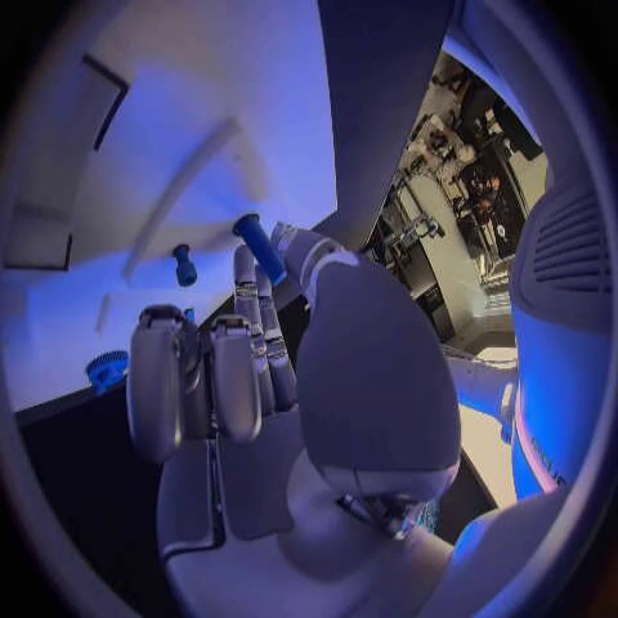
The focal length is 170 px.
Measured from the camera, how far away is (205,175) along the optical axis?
0.070 meters

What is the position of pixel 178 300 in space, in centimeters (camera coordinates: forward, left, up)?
(14.6, 12.7, 0.6)

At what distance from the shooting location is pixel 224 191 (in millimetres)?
86

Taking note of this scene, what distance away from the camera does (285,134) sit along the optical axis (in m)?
0.082

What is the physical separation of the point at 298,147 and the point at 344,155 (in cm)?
5.5

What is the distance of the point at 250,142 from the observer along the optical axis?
7.3cm

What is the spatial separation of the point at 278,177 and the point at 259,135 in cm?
3.6

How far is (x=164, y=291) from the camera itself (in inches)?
4.68

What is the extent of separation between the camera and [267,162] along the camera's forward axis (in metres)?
0.092

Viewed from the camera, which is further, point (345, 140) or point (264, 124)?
point (345, 140)

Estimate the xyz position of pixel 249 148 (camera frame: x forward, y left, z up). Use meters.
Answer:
(0.075, 0.030, 0.068)

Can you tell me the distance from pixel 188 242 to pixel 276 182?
0.228 ft

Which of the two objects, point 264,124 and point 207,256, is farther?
point 207,256

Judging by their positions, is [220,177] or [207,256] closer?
[220,177]

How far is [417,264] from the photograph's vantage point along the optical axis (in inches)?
50.95

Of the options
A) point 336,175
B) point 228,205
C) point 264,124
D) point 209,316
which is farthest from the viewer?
point 209,316

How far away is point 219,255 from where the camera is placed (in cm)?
13.6

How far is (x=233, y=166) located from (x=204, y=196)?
0.021 meters

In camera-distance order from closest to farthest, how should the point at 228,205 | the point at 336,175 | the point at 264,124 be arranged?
1. the point at 264,124
2. the point at 228,205
3. the point at 336,175

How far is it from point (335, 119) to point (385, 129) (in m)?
0.071

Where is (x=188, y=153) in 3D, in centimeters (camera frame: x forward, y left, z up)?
(5.6, 5.3, 5.6)

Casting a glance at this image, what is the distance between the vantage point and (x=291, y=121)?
0.076 meters

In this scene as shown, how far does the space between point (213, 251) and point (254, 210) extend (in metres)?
0.043
